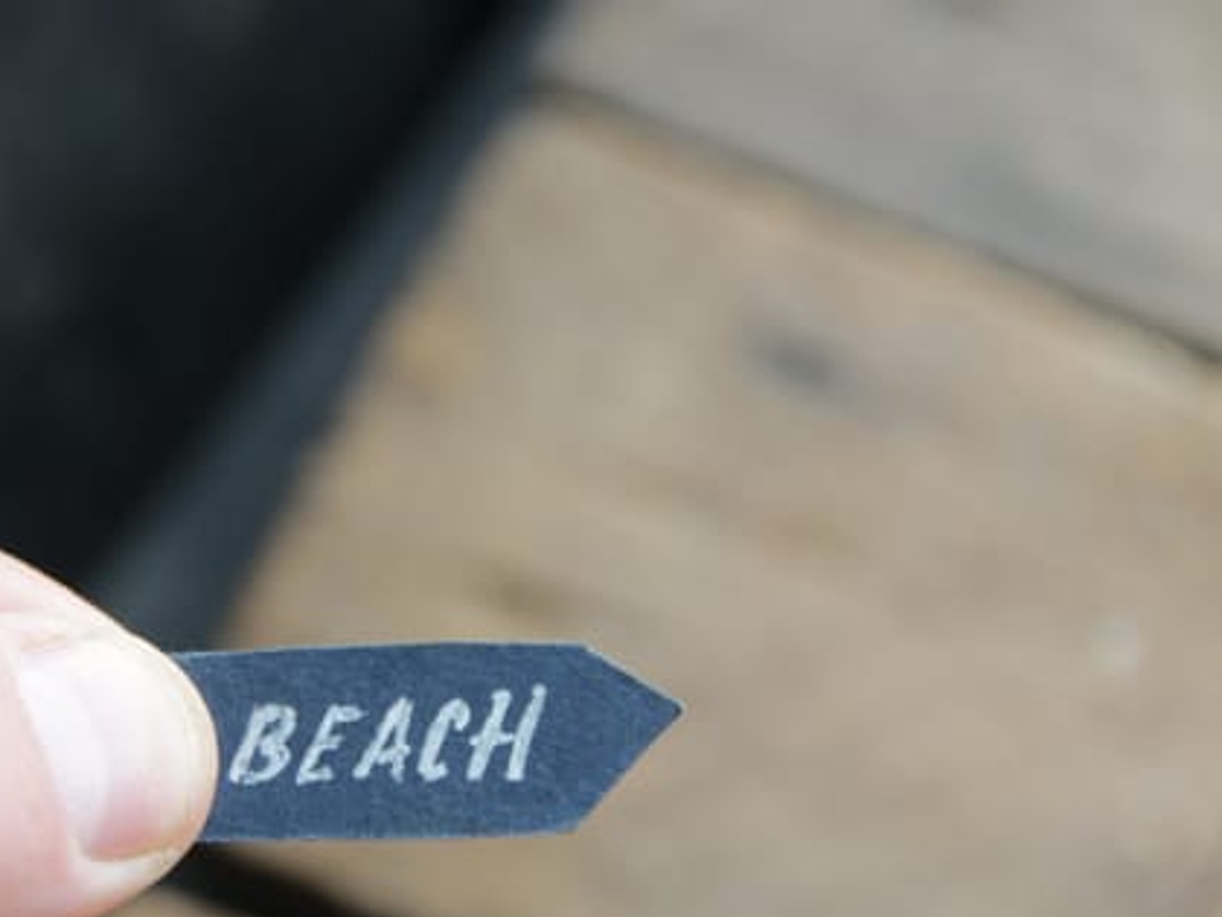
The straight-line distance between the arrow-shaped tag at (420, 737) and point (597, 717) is 1.1cm.
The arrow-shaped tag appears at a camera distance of 22.4cm.
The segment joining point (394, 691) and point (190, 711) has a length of 1.3cm.
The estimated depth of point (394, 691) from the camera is 22.3cm.
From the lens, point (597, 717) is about 22.3cm away.
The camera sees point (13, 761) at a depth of 22.1cm.
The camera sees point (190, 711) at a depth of 22.5cm.
